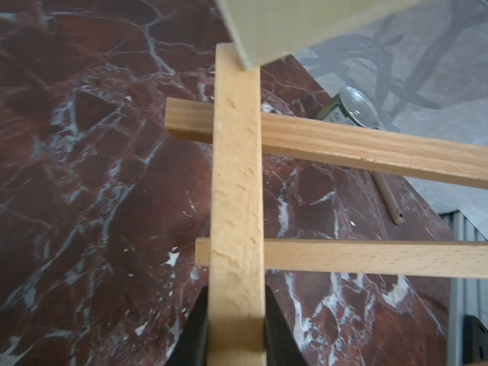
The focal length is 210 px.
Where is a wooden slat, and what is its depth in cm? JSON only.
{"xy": [362, 253], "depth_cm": 10.7}
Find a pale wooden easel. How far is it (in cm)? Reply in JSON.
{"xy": [229, 123], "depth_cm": 8.6}
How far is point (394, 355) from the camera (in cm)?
23.2
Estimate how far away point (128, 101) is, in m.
0.230
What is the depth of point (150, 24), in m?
0.295
